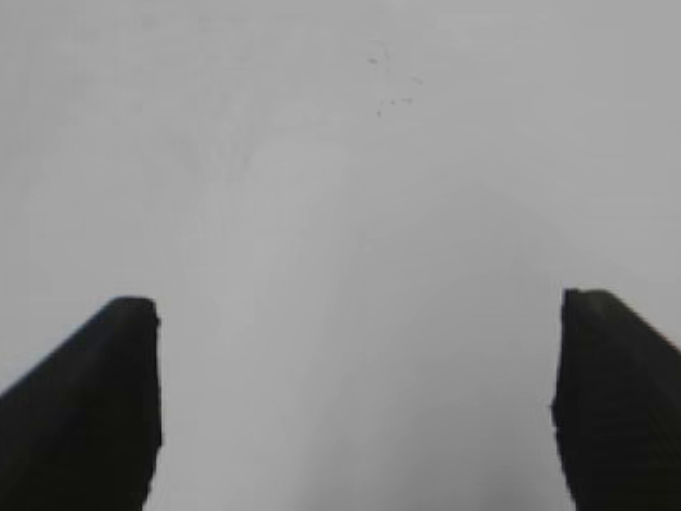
pixel <360, 185> camera distance (centimeters):
41.9
viewer distance to pixel <241, 239> (centimeters):
40.4
pixel <320, 308> z distance from camera (centimeters):
38.6
3D distance between pixel <139, 78> and pixel <360, 185> (centimeters):
13.6
farther object (pixel <139, 78> | pixel <474, 381>):
pixel <139, 78>
camera-to-pixel <35, 338> distance (centimeters):
38.0
lens-to-pixel <383, 197> distance (centimeters):
41.6
